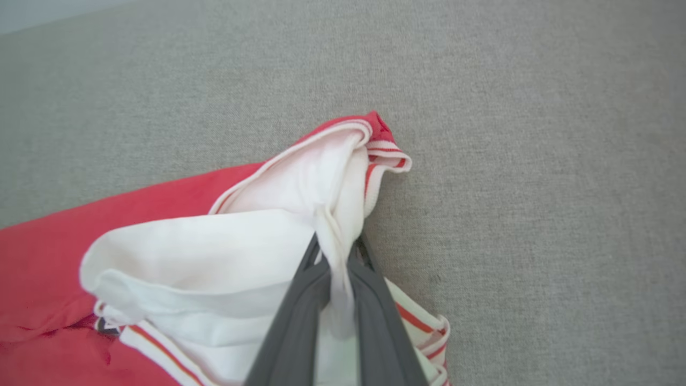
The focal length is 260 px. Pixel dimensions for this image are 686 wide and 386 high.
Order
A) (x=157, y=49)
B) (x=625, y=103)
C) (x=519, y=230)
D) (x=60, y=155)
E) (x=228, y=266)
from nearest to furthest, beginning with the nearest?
1. (x=228, y=266)
2. (x=519, y=230)
3. (x=625, y=103)
4. (x=60, y=155)
5. (x=157, y=49)

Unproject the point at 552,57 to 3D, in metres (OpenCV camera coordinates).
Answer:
(0.159, -0.102, 0.190)

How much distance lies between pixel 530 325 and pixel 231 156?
20.5cm

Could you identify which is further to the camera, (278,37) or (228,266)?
(278,37)

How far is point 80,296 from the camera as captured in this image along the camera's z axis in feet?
0.494

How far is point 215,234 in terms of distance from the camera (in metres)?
0.125

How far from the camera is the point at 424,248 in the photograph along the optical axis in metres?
0.151

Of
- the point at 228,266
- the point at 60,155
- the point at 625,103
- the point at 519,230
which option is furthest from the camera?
the point at 60,155

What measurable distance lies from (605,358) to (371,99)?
0.665 feet

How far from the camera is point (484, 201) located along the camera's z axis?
15.7 cm

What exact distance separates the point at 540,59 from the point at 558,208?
116 millimetres

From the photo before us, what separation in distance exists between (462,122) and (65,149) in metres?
0.302

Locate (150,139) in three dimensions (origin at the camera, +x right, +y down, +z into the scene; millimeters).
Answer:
(-142, -41, 194)

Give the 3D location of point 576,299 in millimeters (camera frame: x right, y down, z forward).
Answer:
(130, 59, 140)

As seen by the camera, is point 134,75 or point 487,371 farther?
point 134,75

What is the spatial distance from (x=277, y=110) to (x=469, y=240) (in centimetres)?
15.3

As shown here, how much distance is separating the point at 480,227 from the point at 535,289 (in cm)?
4.3

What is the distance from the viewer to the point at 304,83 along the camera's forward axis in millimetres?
197

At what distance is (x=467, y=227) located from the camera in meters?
0.153

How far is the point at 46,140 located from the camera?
20.8cm

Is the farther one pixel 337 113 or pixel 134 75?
pixel 134 75

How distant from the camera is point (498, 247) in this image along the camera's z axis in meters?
0.149

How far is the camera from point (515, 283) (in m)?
0.144
